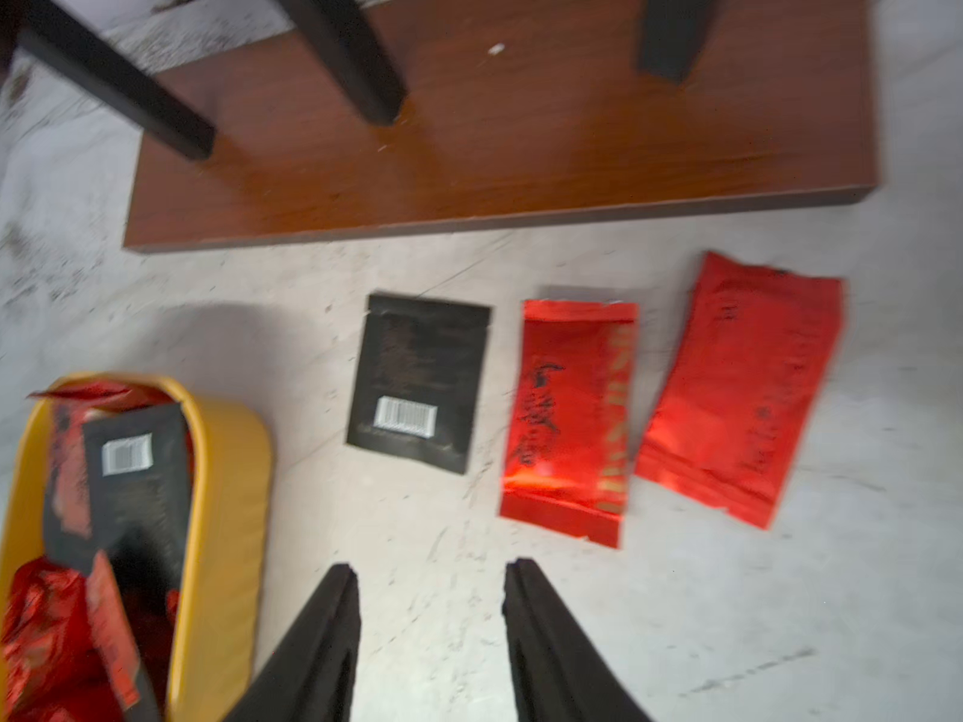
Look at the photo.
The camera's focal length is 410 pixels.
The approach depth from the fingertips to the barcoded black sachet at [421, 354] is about 14.9 cm.
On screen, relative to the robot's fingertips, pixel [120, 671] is lower.
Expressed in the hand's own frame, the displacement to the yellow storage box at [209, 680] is 11.5 cm left, 14.9 cm down and 5.4 cm forward.
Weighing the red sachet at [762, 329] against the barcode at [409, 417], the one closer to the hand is the barcode.
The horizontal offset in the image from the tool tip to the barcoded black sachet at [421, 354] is 0.6 cm left.
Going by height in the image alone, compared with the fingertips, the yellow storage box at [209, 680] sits lower.
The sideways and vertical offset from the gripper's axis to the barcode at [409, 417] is 1.3 cm left and 4.7 cm down.
